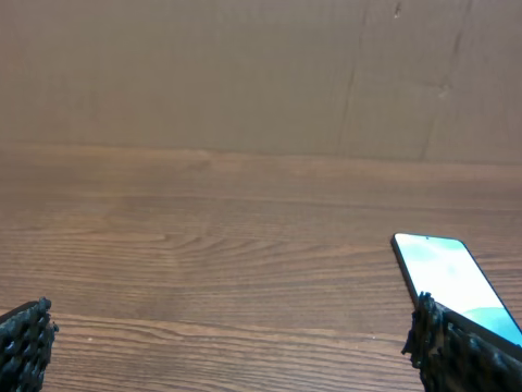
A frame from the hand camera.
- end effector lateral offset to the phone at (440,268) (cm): right by 22.3
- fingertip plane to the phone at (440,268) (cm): 21.6
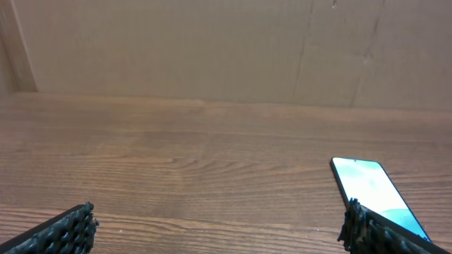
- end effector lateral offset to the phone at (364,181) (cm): right by 22.3
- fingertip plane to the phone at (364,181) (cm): 21.6
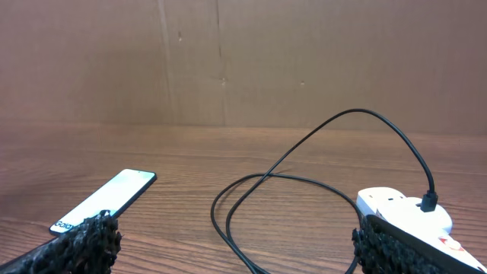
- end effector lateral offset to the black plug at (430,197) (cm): right by 20.1
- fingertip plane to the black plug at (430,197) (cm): 14.0
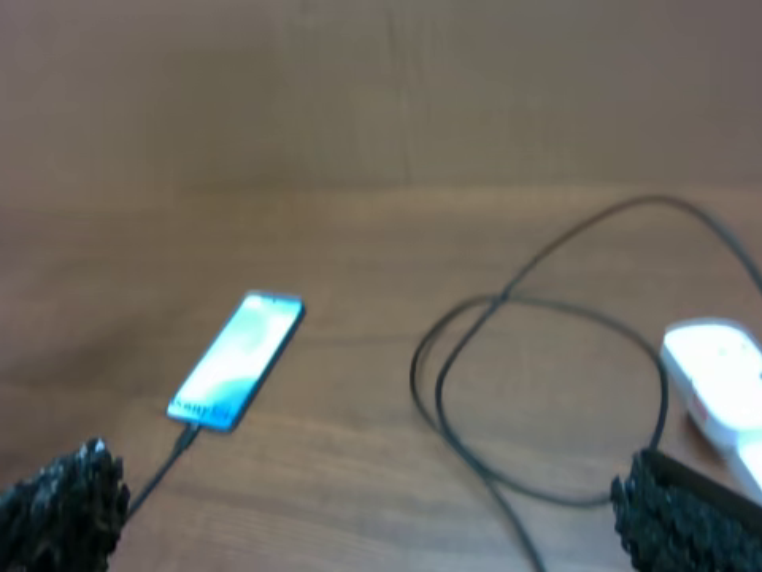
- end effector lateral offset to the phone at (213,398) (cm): left by 15.5
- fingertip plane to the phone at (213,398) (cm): 31.4
